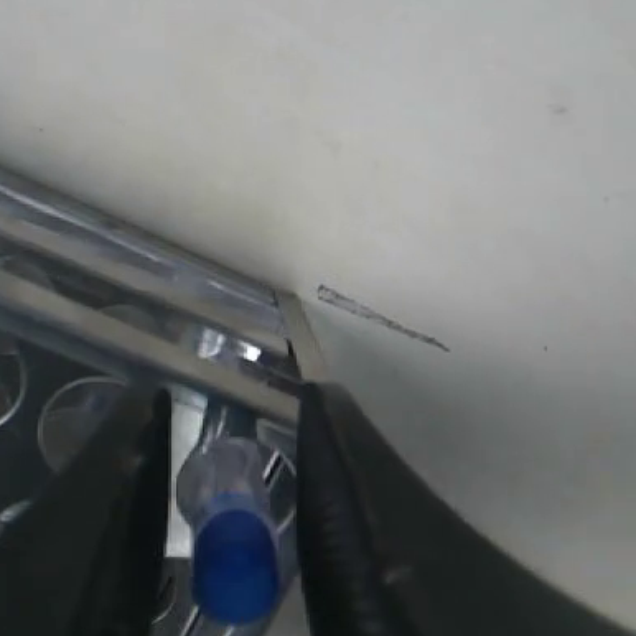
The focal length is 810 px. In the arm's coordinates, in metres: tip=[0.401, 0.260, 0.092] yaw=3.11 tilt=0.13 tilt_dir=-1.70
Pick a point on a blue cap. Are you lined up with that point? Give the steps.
Blue cap: at (238, 590)
Spot straight below the gripper: (237, 442)
Offset right in the picture ≈ -0.001 m
Offset up in the picture ≈ -0.004 m
Picture right, in the arm's axes = (cos(yaw), sin(yaw)) = (cos(3.11), sin(3.11)) = (-1.000, 0.032)
Picture up, in the arm's axes = (-sin(yaw), cos(yaw)) = (-0.032, -1.000)
Move = offset right × picture right + offset up × picture up = -0.001 × (-1.000, 0.032) + (-0.004) × (-0.032, -1.000) = (0.001, 0.004) m
New position = tip + move = (0.401, 0.260) + (0.001, 0.004) = (0.402, 0.264) m
Distance to move = √(0.001² + 0.004²) = 0.004 m
Lined up (within 0.02 m)? 0.004 < 0.02, so yes
